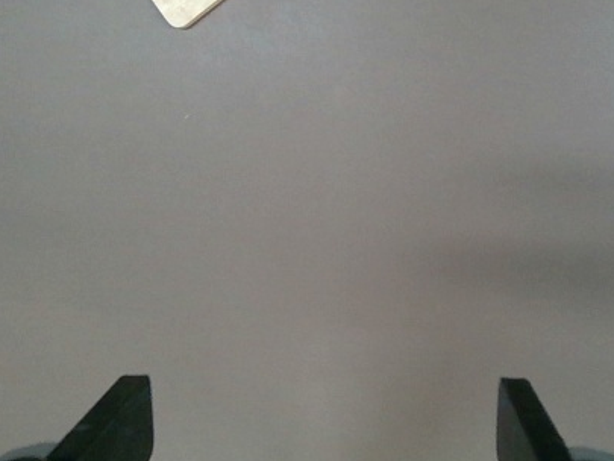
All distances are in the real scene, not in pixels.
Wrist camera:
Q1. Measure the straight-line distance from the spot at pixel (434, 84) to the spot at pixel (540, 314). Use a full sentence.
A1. A string stretched from the spot at pixel (434, 84) to the spot at pixel (540, 314) would measure 10.8 in.

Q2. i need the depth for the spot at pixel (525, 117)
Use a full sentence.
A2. The camera is separated from the spot at pixel (525, 117) by 22.7 in.

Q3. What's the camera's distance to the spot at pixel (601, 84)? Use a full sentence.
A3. The spot at pixel (601, 84) sits 22.0 in from the camera.

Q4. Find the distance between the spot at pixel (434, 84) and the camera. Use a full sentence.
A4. The spot at pixel (434, 84) sits 23.0 in from the camera.

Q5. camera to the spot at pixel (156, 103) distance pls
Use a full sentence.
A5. The spot at pixel (156, 103) is at a depth of 25.0 in.

